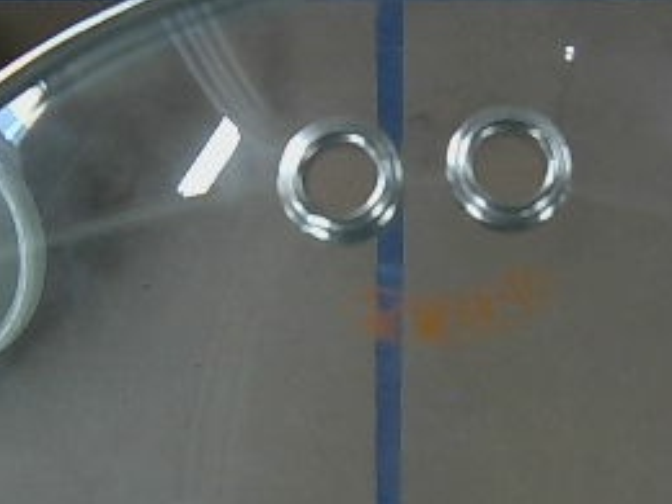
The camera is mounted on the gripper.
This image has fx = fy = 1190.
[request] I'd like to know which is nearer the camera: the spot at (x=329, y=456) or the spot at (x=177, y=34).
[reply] the spot at (x=177, y=34)
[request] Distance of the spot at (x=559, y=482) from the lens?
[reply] roughly 47.3 centimeters
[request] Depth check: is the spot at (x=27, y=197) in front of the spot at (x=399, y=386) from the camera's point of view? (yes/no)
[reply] yes
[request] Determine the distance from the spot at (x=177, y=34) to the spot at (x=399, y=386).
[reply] roughly 26.8 centimeters
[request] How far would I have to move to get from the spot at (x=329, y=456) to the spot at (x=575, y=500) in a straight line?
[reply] roughly 10.3 centimeters
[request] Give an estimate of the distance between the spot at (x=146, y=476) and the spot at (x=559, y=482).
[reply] roughly 16.4 centimeters
